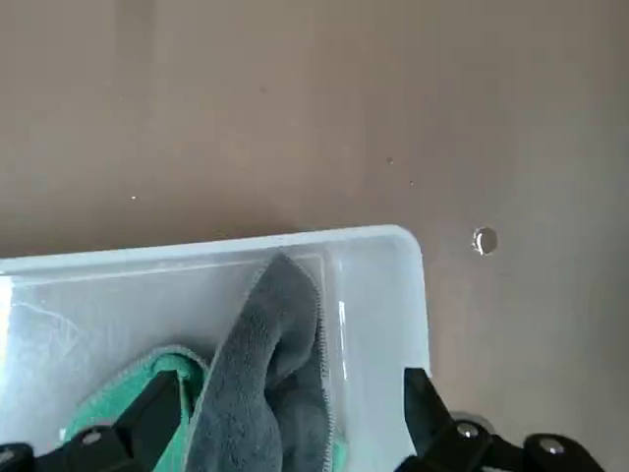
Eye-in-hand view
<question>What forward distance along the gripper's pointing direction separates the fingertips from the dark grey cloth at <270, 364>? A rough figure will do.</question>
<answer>Around 2 in.</answer>
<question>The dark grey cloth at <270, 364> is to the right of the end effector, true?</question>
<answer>No.</answer>
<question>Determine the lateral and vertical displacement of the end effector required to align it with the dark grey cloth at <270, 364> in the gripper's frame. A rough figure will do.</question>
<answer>1 in to the left; 1 in down.</answer>
